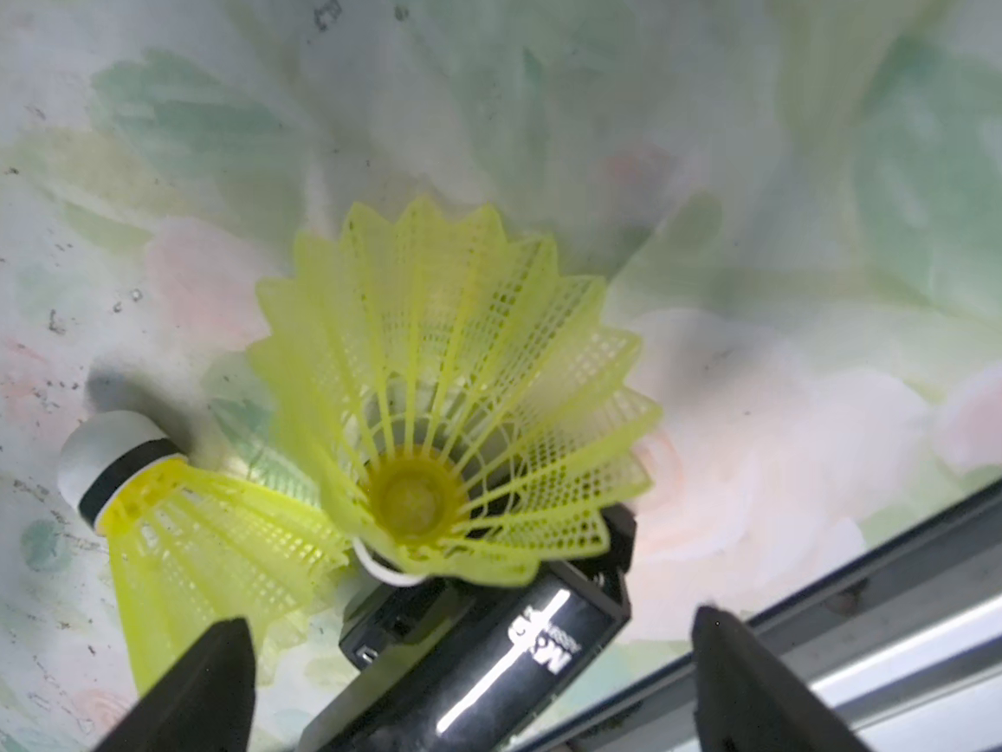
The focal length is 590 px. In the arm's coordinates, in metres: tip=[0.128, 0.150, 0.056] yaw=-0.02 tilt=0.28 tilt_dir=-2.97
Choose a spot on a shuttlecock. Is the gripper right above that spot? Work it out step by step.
Shuttlecock: at (410, 430)
Spot straight below the gripper: (498, 499)
Gap right in the image ≈ -0.019 m
Gap up in the image ≈ 0.010 m
Image right, in the arm's axes = (cos(yaw), sin(yaw)) = (cos(-0.02), sin(-0.02)) = (1.000, -0.020)
Image up, in the arm's axes = (-sin(yaw), cos(yaw)) = (0.020, 1.000)
Move = gap right × image right + gap up × image up = -0.019 × (1.000, -0.020) + 0.010 × (0.020, 1.000) = (-0.019, 0.010) m
New position = tip + move = (0.128, 0.150) + (-0.019, 0.010) = (0.109, 0.160) m
Distance to move = √((-0.019)² + 0.010²) = 0.021 m
Lined up (within 0.02 m)? 0.021 ≥ 0.02, so no
